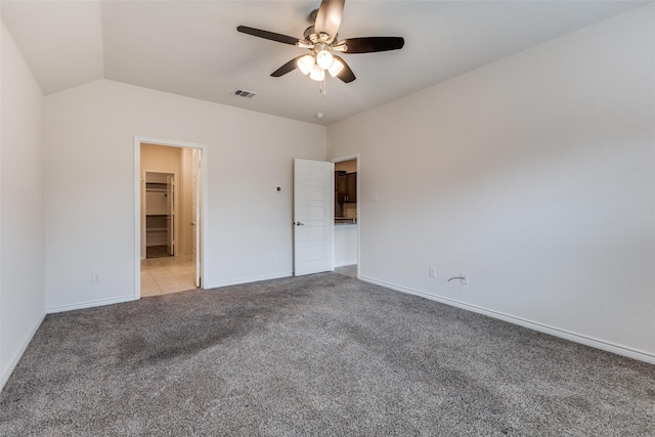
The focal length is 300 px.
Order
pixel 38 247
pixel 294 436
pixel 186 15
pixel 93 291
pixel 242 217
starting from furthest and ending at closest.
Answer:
1. pixel 242 217
2. pixel 93 291
3. pixel 38 247
4. pixel 186 15
5. pixel 294 436

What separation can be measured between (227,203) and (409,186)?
2.65 meters

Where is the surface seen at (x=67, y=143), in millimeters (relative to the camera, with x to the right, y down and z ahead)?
(-2921, -838, 3330)

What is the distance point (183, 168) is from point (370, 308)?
5.69 m

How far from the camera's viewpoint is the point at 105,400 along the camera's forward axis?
176 centimetres

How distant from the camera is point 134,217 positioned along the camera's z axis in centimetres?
371

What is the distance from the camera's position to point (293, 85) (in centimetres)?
365

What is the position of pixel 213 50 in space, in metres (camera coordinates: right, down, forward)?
(-1.10, -1.62, 2.86)

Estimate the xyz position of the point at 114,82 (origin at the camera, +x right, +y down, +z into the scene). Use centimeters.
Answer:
(-255, -163, 355)

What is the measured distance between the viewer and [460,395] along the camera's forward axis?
181 centimetres

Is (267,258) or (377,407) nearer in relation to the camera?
(377,407)

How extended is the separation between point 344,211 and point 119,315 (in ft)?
17.3

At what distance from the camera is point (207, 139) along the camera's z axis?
168 inches

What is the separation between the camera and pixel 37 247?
2891mm

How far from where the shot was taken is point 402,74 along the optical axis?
3336 mm

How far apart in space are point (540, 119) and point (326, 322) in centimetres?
281

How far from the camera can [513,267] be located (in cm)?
298

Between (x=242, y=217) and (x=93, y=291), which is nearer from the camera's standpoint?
(x=93, y=291)

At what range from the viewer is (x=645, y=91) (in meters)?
2.24

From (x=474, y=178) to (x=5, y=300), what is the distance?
415 centimetres

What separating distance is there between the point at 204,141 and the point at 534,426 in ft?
14.7

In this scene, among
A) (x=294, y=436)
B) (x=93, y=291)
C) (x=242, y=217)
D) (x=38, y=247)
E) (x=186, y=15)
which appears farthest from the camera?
(x=242, y=217)
